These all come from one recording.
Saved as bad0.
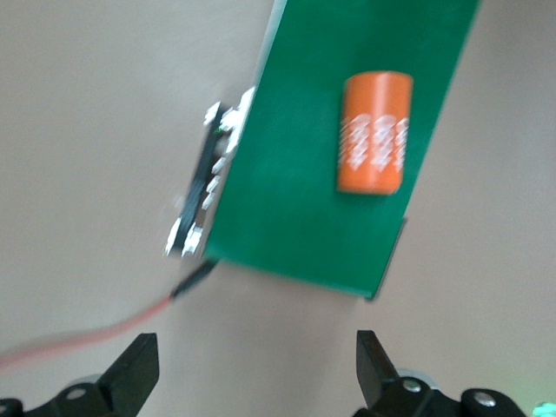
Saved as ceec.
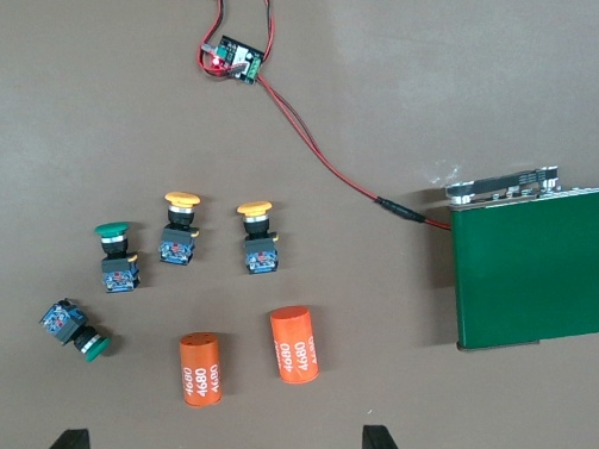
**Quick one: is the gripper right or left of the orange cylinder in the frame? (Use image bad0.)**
Left.

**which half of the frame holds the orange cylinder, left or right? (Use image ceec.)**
Left.

